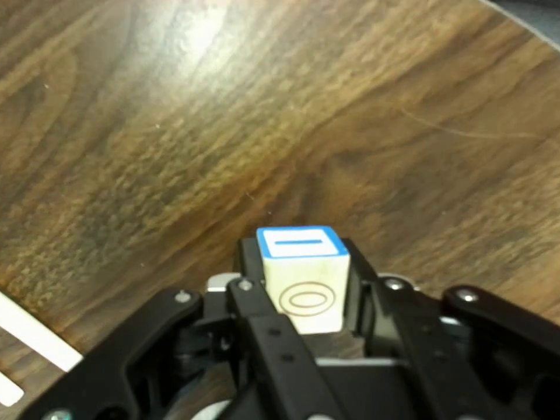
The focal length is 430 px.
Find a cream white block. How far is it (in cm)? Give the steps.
Position in the image: (306, 291)
Endpoints: (303, 226), (305, 334)
Size in the image = √((305 − 303)² + (334 − 226)²) = 108 px
Actual size ≈ 3.9 cm
Depth = focal length × actual size ÷ size in the image = 430 × 3.9 ÷ 108 = 15.5 cm
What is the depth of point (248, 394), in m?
0.088
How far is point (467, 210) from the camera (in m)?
0.180
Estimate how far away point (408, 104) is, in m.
0.168
